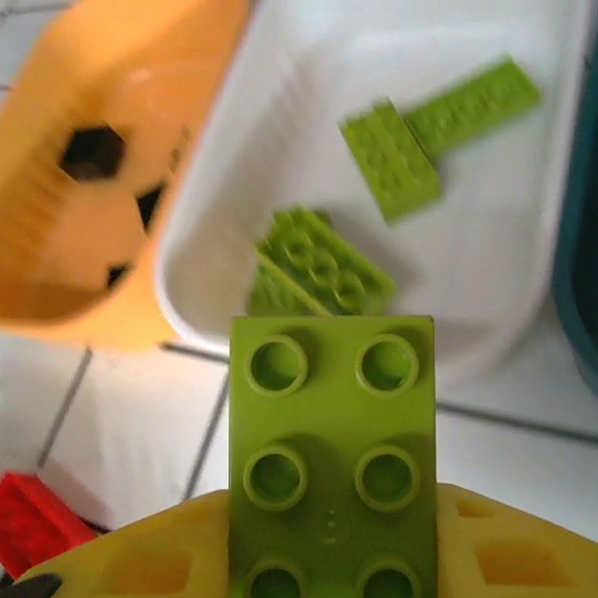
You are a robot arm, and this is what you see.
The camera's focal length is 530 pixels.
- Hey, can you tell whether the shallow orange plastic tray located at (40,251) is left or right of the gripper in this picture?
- left
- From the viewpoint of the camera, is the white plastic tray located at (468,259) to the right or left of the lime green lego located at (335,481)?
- right
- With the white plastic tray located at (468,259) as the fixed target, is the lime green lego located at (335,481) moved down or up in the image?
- up
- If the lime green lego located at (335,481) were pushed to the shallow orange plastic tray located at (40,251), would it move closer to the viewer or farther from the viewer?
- farther
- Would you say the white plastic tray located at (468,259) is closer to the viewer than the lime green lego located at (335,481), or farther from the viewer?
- farther
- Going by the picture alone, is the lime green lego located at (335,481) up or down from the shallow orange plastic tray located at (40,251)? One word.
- down
